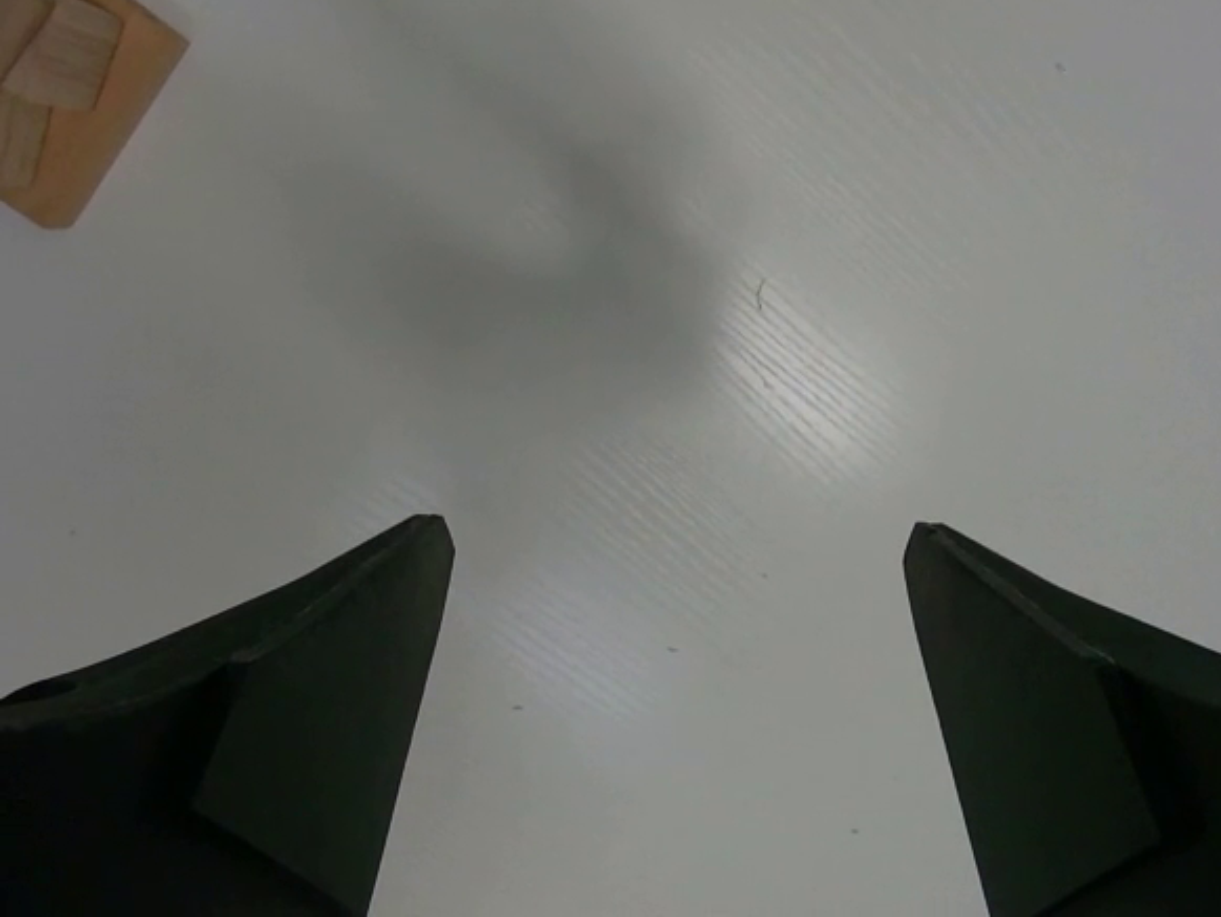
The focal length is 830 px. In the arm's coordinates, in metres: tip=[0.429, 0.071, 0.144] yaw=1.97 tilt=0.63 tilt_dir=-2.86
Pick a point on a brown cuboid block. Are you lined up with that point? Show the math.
Brown cuboid block: pixel (87, 139)
Going straight down, the gripper lands at: (636, 382)
Offset right in the picture ≈ -0.171 m
Offset up in the picture ≈ 0.082 m
Picture right, in the arm's axes = (cos(yaw), sin(yaw)) = (cos(1.97), sin(1.97)) = (-0.389, 0.921)
Picture up, in the arm's axes = (-sin(yaw), cos(yaw)) = (-0.921, -0.389)
Move = offset right × picture right + offset up × picture up = -0.171 × (-0.389, 0.921) + 0.082 × (-0.921, -0.389) = (-0.009, -0.189) m
Goal = tip + move = (0.429, 0.071) + (-0.009, -0.189) = (0.420, -0.118) m
Distance to move = √((-0.009)² + (-0.189)²) = 0.189 m
Lined up (within 0.02 m)? 0.189 ≥ 0.02, so no
